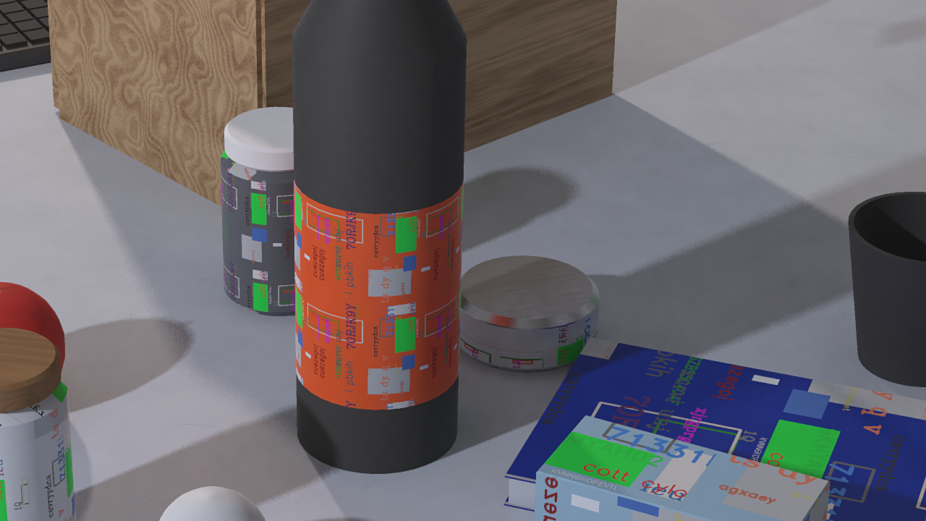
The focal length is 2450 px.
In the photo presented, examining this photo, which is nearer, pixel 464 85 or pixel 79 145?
pixel 464 85

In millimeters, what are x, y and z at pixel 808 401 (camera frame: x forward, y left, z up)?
(1342, -189, -77)

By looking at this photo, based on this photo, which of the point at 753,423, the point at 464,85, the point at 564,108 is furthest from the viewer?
the point at 564,108

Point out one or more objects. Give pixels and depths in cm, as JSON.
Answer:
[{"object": "can", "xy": [527, 313], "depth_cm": 138.8}]

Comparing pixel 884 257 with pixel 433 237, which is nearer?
pixel 433 237

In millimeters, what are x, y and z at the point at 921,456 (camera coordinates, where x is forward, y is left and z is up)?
(1295, -242, -104)

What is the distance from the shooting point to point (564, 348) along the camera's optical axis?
1393mm

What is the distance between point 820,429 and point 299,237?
11.80 inches

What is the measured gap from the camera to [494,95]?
65.21 inches

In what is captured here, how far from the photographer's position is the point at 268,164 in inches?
55.13

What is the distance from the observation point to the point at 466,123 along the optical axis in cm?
164.6

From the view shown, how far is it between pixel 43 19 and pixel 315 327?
0.613 metres

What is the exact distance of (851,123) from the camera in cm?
171.1

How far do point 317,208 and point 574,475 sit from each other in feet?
0.638

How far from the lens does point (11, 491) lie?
3.831 ft

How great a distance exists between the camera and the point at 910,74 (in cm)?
179.0

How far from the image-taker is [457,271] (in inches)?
50.37

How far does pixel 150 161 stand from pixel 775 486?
602 millimetres
